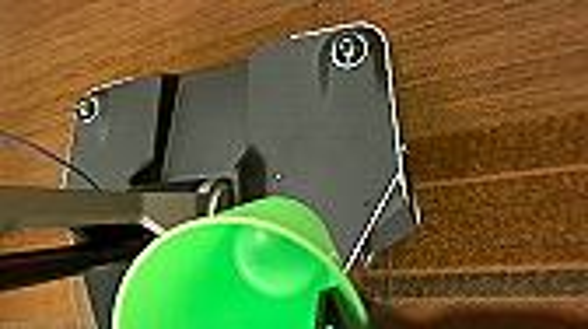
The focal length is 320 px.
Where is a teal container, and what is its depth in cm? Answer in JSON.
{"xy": [236, 271], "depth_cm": 17.1}
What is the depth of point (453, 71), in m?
0.56
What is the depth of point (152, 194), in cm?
36.2
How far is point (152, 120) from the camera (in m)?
0.59
